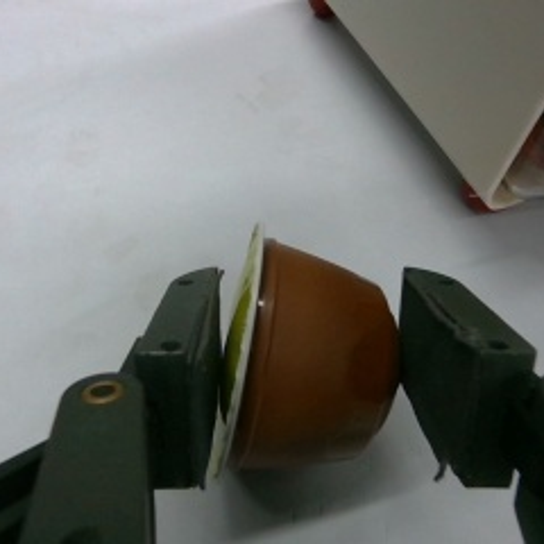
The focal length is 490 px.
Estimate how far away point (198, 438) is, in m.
0.075
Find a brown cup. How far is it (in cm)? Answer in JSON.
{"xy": [313, 359], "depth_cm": 8.3}
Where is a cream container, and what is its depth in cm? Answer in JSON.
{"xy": [472, 91], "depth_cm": 12.9}
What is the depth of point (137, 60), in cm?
20.4
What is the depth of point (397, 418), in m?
0.125
